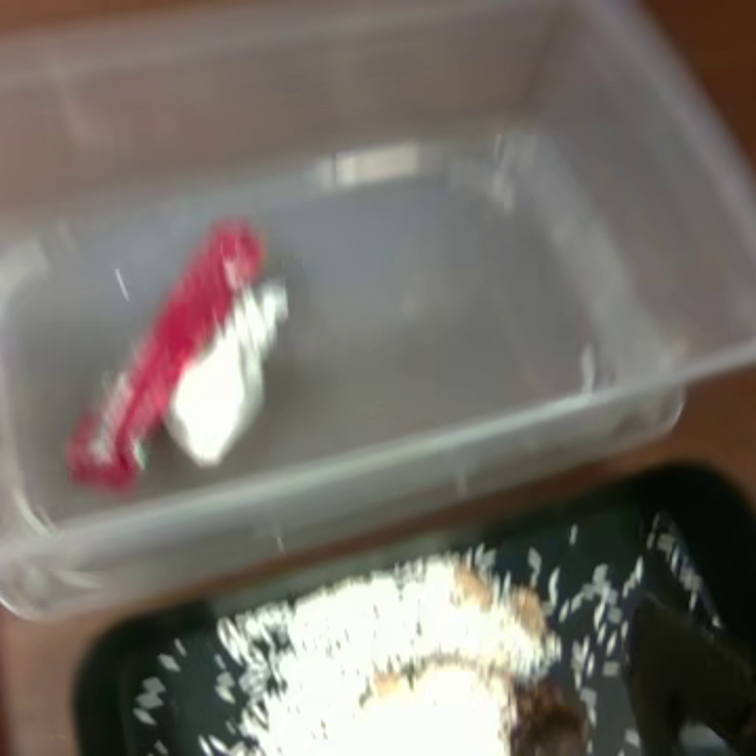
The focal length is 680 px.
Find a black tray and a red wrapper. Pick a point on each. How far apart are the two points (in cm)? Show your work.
Black tray: pixel (599, 528), depth ≈ 29.5 cm
Red wrapper: pixel (114, 431), depth ≈ 26.0 cm
Gap in the image plane ≈ 20.6 cm
Depth gap = 29.5 - 26.0 = 3.5 cm
Distance = √(gap in the image plane² + depth gap²) = √(20.6² + 3.5²) = 20.9 cm
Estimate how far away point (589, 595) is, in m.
0.28
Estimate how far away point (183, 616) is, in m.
0.26
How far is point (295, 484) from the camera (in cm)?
20.0
